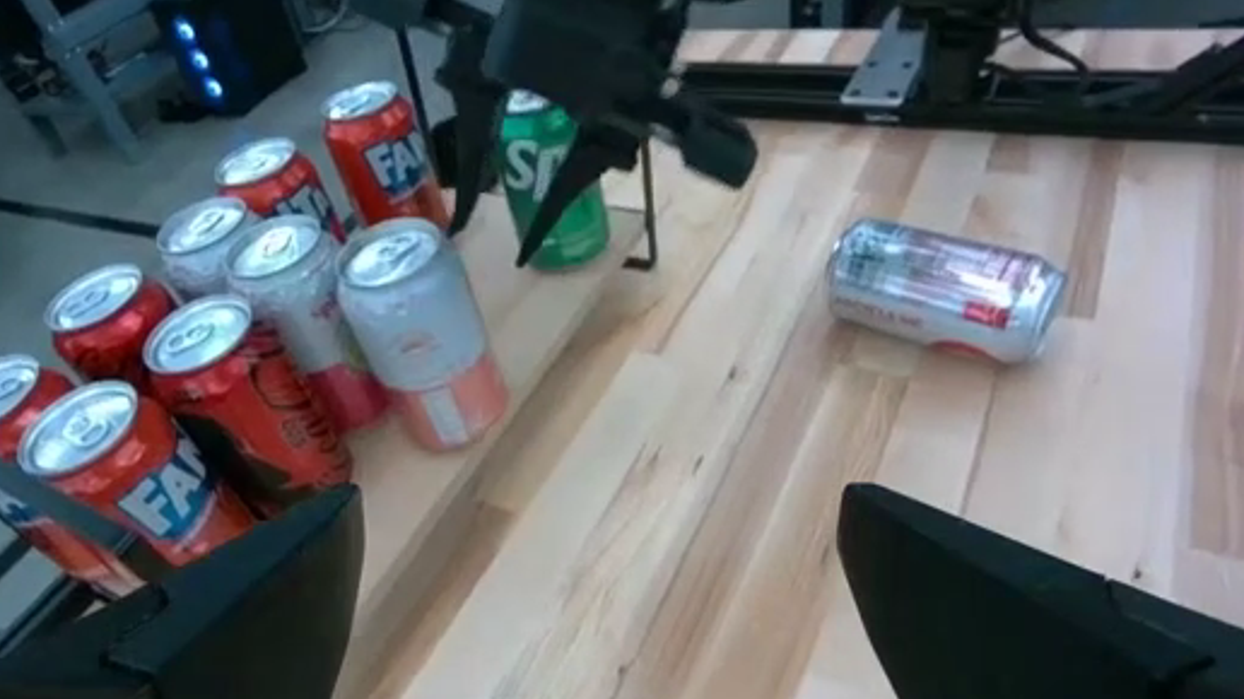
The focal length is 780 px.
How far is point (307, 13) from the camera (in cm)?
343.7
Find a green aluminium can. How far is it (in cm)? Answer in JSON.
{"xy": [536, 124], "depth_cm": 46.5}
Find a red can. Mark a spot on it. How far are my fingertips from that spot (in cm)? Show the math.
Where the fingertips would meet: at (604, 517), depth ≈ 11.0 cm
Red can: at (374, 143), depth ≈ 52.1 cm
Forward = object depth - fingertip depth = 52.1 - 11.0 = 41.1 cm
Right of the fingertips ≈ -11.5 cm
Down from the fingertips ≈ -17.8 cm
Total distance = √(forward² + right² + down²) = √(41.1² + (-11.5)² + (-17.8)²) = 46.2 cm
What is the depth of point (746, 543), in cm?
42.1
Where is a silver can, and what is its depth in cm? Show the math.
Pixel: (948, 292)
Edges: (930, 346), (954, 238)
Size in the image = √((954 - 930)² + (346 - 238)²) = 111 px
Actual size ≈ 6.5 cm
Depth = focal length · actual size / size in the image = 780 · 6.5 / 111 = 45.7 cm
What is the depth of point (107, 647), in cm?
6.2
